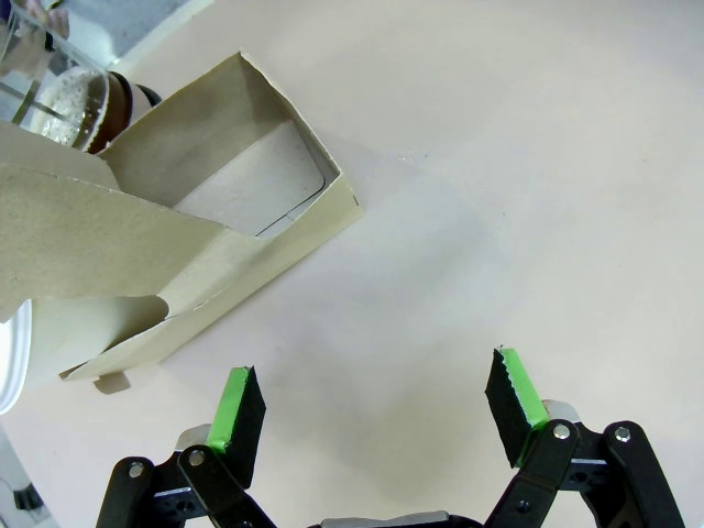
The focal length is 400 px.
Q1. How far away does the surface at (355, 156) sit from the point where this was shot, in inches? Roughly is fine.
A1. 10 inches

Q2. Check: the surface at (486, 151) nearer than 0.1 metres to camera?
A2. no

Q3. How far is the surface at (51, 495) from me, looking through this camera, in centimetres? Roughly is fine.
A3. 27 centimetres

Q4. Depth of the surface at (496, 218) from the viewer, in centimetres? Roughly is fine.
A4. 23 centimetres

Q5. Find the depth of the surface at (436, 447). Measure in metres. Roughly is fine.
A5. 0.23 metres

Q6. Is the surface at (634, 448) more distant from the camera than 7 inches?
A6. no

